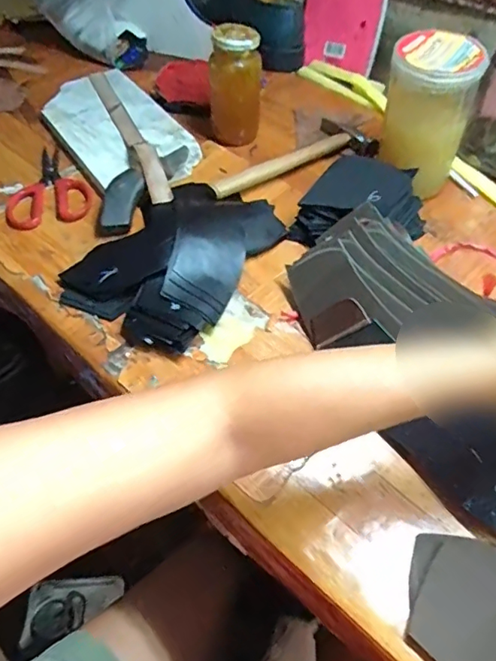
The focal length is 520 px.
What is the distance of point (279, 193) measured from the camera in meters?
0.685

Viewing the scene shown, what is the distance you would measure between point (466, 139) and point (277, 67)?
345 mm

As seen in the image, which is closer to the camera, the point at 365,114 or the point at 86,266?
the point at 86,266

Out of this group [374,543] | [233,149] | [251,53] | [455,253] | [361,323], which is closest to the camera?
[374,543]

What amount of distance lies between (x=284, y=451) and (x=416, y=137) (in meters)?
0.434

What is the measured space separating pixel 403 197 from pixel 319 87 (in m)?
0.330

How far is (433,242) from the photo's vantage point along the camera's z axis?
0.609 m

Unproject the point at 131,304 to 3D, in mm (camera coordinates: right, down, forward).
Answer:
(-119, -26, 528)

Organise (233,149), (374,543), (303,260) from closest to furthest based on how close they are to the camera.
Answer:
1. (374,543)
2. (303,260)
3. (233,149)

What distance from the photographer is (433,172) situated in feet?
2.083

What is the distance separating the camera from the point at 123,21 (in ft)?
2.883

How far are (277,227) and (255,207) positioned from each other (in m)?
0.037

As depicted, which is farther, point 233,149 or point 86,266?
point 233,149

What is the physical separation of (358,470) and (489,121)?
494mm

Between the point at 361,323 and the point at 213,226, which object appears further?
the point at 213,226

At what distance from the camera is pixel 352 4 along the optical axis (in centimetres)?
85.6

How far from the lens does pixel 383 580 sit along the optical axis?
382mm

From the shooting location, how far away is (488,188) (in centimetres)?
67.4

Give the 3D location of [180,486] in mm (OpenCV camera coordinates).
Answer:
(-39, 90, 299)

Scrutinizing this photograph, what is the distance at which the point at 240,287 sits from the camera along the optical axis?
556 mm

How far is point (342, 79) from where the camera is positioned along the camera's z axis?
0.851 m

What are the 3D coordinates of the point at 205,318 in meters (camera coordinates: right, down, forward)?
(-0.042, -0.012, 0.520)

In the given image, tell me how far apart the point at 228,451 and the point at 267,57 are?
73.5cm
